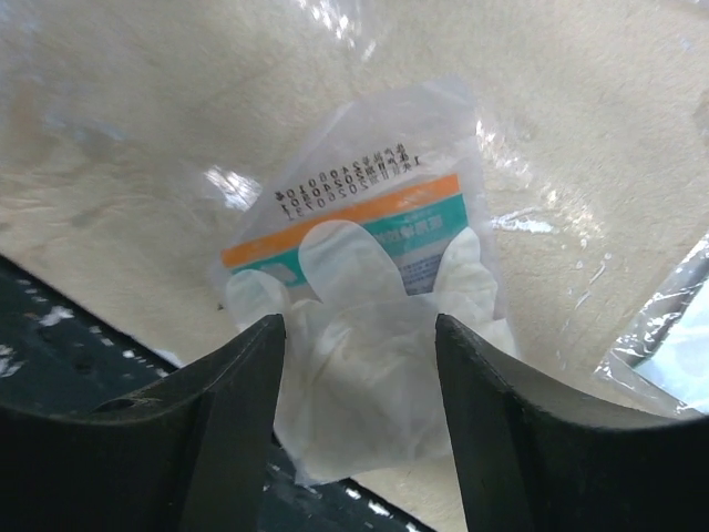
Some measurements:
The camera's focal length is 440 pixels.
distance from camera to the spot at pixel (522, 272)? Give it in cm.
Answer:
Approximately 15.3 centimetres
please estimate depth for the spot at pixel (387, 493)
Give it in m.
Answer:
Approximately 0.177 metres
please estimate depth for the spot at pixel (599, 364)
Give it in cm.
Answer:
Approximately 16.1 centimetres
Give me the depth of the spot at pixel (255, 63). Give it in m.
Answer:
Approximately 0.138 metres
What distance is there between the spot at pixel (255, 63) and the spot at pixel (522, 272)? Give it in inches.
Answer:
Approximately 4.5 inches
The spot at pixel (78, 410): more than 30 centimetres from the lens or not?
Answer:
No
